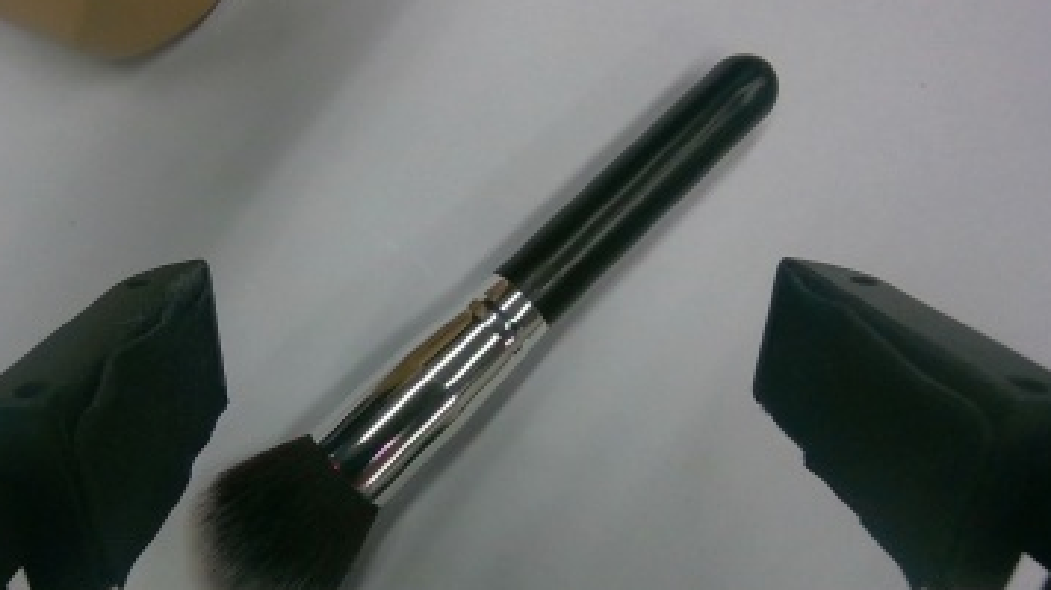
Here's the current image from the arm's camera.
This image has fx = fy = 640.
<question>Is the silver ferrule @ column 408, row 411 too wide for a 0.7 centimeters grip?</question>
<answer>yes</answer>
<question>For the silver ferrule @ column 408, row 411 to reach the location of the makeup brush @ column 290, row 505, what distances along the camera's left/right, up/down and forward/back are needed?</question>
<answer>left by 2.1 centimeters; down by 1.6 centimeters; back by 0.9 centimeters</answer>
